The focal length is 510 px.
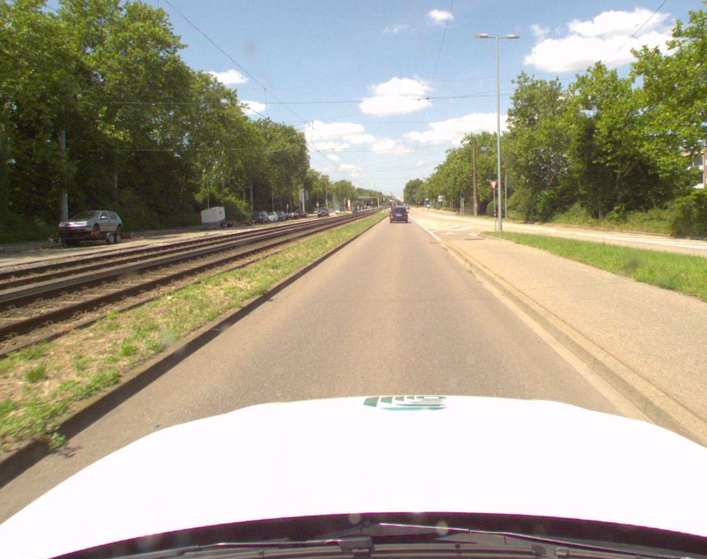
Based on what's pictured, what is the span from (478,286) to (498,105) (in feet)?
59.7

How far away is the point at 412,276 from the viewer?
11.0 m

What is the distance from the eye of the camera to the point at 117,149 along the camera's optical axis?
39.9 m

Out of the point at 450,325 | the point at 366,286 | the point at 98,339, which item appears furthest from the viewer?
the point at 366,286

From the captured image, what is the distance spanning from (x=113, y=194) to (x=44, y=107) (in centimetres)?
1164

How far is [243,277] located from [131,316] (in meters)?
3.54

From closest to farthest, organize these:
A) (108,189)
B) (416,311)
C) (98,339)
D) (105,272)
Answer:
(98,339) < (416,311) < (105,272) < (108,189)

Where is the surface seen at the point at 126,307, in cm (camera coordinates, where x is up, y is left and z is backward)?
(-34, 311, -751)

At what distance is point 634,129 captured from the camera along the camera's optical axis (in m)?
29.7

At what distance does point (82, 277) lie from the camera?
1205 cm

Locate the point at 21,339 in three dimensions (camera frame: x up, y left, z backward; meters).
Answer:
(-0.66, 3.95, -6.66)

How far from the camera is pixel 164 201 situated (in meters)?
49.5

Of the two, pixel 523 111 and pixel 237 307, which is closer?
pixel 237 307

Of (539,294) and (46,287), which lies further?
(46,287)

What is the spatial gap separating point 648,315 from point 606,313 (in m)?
0.45

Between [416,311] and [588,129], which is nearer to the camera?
[416,311]

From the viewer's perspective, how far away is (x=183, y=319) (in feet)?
21.2

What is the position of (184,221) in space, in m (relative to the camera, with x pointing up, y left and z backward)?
(6.00, 16.87, -52.87)

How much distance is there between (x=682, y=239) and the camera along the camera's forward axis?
23.8 m

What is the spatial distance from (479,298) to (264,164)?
7287 cm

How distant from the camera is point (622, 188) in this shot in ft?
108

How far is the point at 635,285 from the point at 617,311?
1.91 m

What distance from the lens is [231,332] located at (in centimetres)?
651
